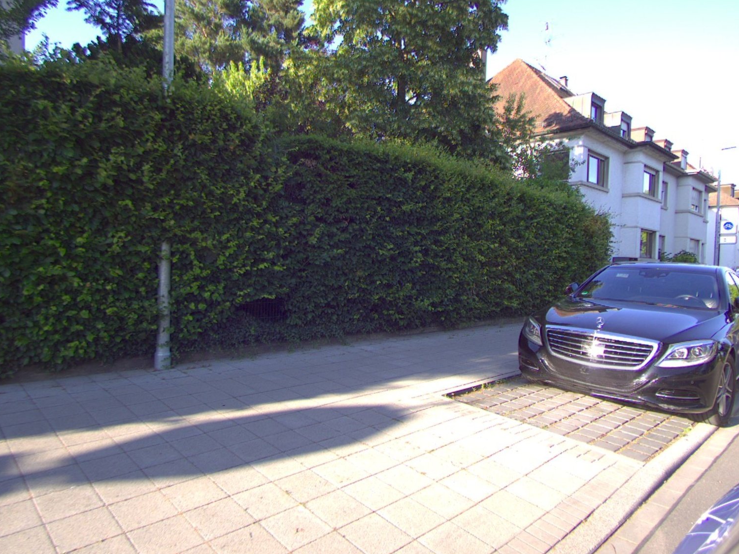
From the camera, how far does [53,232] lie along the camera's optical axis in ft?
14.6

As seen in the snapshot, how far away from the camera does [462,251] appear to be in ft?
30.2

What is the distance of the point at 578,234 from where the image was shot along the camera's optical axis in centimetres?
1261

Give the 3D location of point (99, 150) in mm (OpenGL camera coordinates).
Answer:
(-2553, 1151, -4403)

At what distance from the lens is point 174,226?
17.1 ft

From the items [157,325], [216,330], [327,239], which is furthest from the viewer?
[327,239]

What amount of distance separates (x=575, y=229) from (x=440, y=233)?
5.72 m

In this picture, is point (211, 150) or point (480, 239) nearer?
point (211, 150)

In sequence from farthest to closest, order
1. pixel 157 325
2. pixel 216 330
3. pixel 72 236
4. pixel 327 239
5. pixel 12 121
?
pixel 327 239, pixel 216 330, pixel 157 325, pixel 72 236, pixel 12 121

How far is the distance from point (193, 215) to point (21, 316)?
199 centimetres

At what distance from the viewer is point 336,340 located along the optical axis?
7444mm

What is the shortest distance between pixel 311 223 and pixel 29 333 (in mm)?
3592

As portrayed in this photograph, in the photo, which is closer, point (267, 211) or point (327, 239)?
point (267, 211)

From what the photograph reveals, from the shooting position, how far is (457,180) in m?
8.66

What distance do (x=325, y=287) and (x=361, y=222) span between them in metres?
1.08

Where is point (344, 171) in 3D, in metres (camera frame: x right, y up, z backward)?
(-0.37, 1.46, -6.99)

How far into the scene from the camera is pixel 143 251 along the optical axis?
16.8 feet

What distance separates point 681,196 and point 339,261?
31157 mm

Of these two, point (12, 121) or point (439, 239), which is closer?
point (12, 121)

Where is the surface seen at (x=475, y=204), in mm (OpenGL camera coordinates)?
(1919, 1274, -9113)

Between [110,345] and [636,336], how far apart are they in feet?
17.2

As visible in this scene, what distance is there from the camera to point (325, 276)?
702cm

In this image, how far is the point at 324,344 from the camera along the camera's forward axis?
708 centimetres
